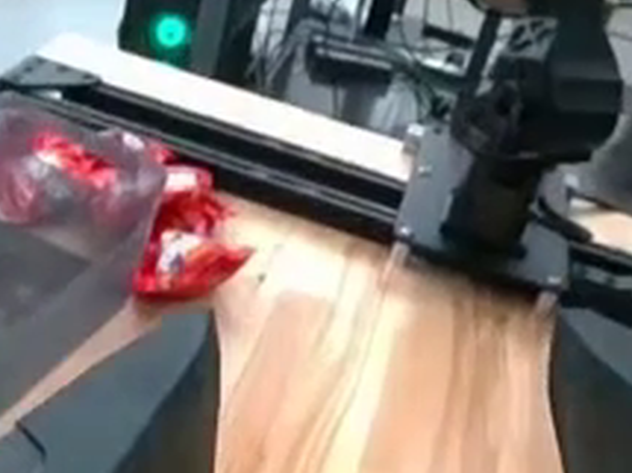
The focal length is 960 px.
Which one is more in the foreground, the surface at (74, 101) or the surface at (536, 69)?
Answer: The surface at (536, 69) is closest.
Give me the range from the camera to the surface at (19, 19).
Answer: Somewhere near 313.5cm.
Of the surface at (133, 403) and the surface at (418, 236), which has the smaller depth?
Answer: It looks like the surface at (133, 403) is nearer.
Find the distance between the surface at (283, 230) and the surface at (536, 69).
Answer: Estimated: 20.7cm.
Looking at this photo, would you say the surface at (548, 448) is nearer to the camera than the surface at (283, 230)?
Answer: Yes.
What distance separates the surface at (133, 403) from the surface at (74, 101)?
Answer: It comes to 69.3cm.
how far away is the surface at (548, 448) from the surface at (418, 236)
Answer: Just about 18.7cm.
